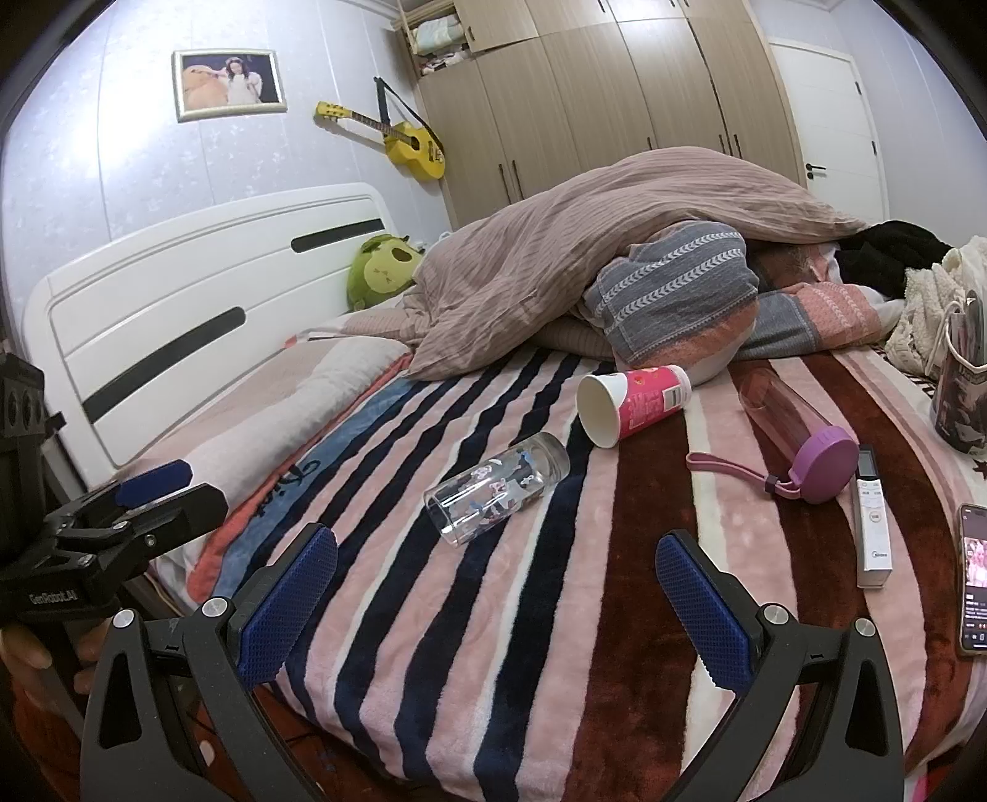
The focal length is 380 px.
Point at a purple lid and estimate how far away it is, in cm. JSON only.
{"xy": [813, 469], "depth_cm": 22.9}
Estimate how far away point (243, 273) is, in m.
0.843
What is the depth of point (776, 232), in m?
0.481
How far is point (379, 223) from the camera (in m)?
1.392
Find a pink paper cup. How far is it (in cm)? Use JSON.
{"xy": [615, 405], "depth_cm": 36.3}
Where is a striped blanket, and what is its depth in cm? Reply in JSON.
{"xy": [529, 661], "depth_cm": 22.7}
